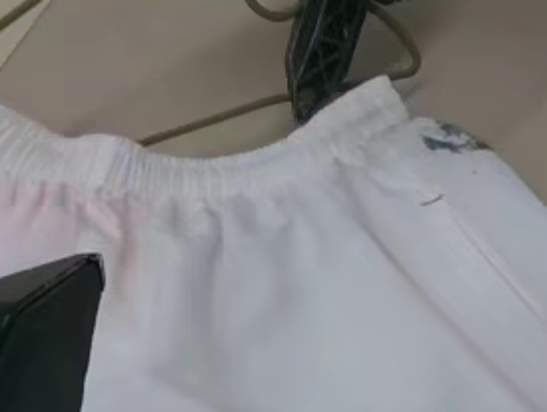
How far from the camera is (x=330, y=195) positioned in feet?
1.044

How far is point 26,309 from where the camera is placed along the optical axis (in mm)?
79

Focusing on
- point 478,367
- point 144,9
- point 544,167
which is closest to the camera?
point 478,367

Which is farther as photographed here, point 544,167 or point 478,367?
point 544,167

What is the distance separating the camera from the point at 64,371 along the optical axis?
0.089m

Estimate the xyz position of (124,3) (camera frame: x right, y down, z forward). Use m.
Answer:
(-0.092, -0.124, 0.483)

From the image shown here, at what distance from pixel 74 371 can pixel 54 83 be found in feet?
1.204

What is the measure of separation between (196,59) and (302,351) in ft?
0.677

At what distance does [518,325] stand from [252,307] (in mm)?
96

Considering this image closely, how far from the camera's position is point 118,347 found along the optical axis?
11.15 inches

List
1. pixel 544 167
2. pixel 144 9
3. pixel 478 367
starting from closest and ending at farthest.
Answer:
pixel 478 367
pixel 544 167
pixel 144 9

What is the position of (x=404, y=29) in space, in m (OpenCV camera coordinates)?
(0.068, -0.093, 0.414)

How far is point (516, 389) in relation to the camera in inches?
10.01

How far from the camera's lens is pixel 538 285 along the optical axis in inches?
10.84

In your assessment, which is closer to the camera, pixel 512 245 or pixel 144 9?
pixel 512 245

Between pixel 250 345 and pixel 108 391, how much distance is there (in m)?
0.052

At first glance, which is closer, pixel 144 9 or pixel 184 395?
pixel 184 395

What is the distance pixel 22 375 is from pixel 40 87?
1.262 ft

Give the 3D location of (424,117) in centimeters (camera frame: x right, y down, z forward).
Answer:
(6.9, -4.1, 36.3)

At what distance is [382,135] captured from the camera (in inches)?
13.35

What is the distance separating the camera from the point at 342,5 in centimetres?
35.7

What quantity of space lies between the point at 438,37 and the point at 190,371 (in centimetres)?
22.5

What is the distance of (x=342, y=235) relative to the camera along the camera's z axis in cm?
30.5
